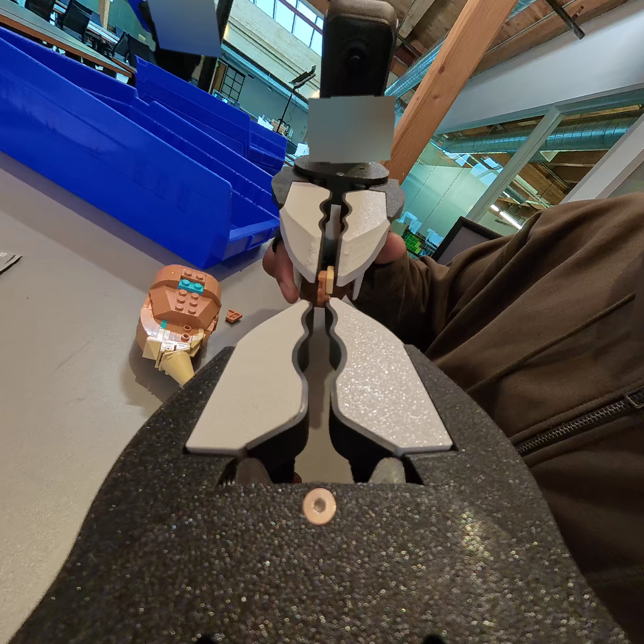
Figure out whether the surface at (540, 404) or the surface at (369, 320) is nearer the camera.
[1] the surface at (369, 320)
[2] the surface at (540, 404)
=> 1
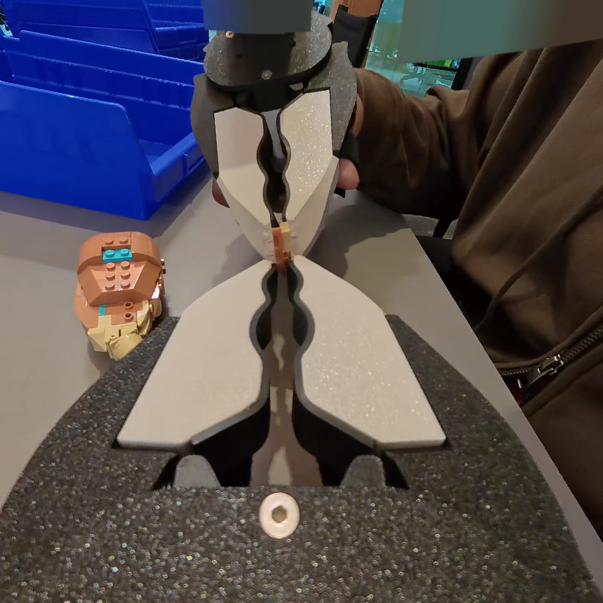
Figure out whether the surface at (325, 130) or the surface at (588, 199) is nearer the camera.
[1] the surface at (325, 130)
[2] the surface at (588, 199)
=> 1
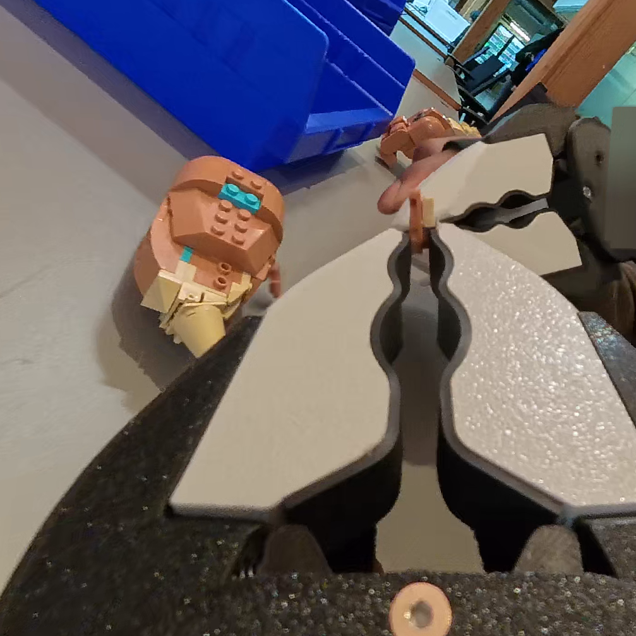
Figure out whether the surface at (611, 59) or the surface at (360, 322) is nearer the camera.
[1] the surface at (611, 59)
[2] the surface at (360, 322)
=> 2
